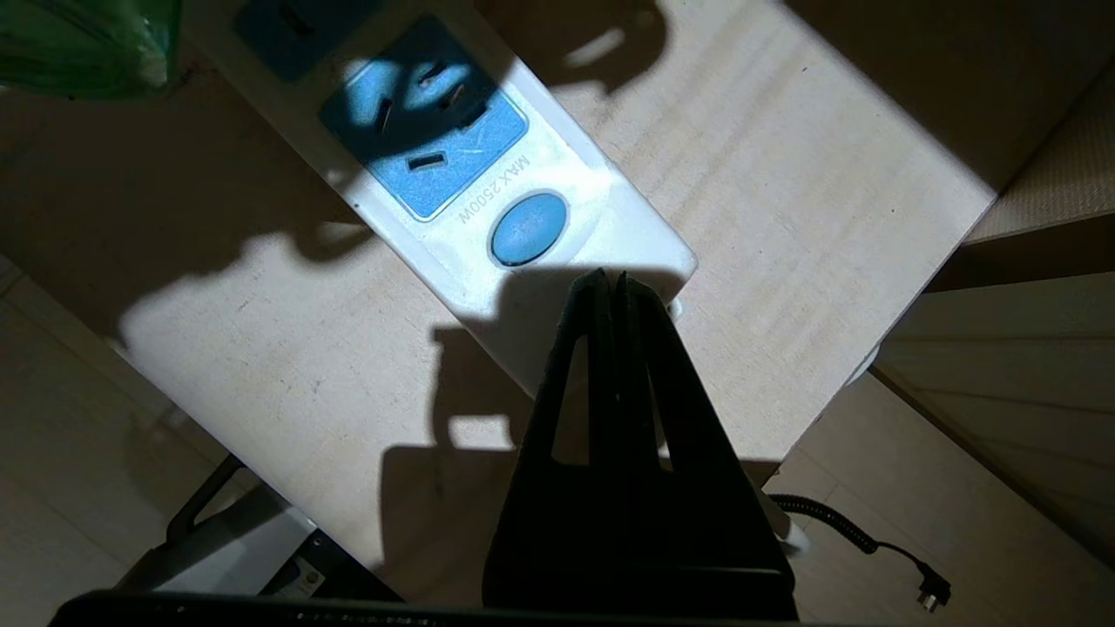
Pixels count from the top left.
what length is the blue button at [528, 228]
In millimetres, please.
Roughly 22 mm at its longest.
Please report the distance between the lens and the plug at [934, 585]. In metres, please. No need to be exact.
Approximately 0.96 m.
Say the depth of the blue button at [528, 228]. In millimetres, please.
The blue button at [528, 228] sits about 140 mm away.
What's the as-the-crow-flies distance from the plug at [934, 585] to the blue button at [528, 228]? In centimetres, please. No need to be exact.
Best guess: 117 cm.
